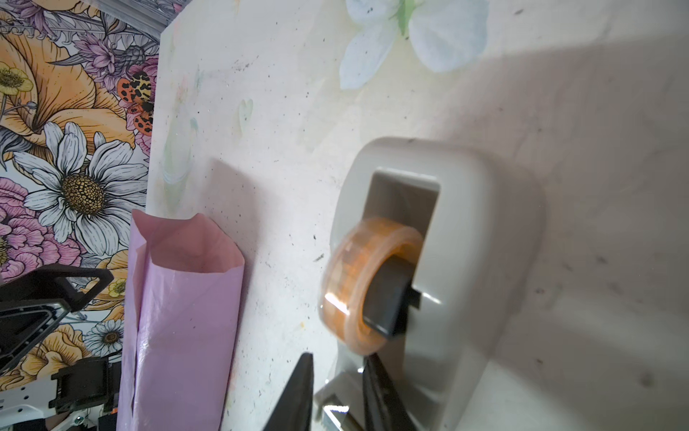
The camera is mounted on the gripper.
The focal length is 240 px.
> Does the point at (202, 61) lie farther from the camera than the point at (243, 228)? (yes/no)
yes
> I want to know how far the point at (243, 392) is from the camera. A rough figure will do.
about 24 cm
> how far between the point at (309, 225) and the point at (202, 61)
A rough figure will do.
about 35 cm
> Compared to the point at (309, 225), how much farther from the lens is the point at (107, 176)? A rough figure will do.
about 50 cm
> Camera-wise, the point at (426, 36) or the point at (169, 366), which is closer?
the point at (426, 36)
> How distant is the point at (426, 36) from the point at (243, 392)? A rough figure will do.
about 31 cm
> Give me the direct distance from the point at (243, 228) to the point at (169, 366). A rough figure will do.
about 13 cm
